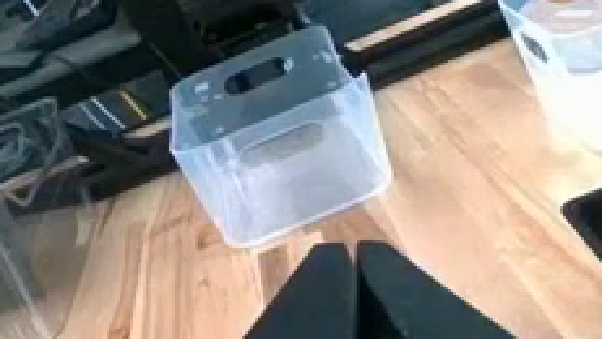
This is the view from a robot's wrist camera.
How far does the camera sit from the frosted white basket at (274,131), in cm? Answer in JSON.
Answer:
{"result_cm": 54.4}
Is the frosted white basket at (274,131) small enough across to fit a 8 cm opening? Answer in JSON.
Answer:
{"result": false}
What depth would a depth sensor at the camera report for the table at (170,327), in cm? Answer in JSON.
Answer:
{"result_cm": 51.3}
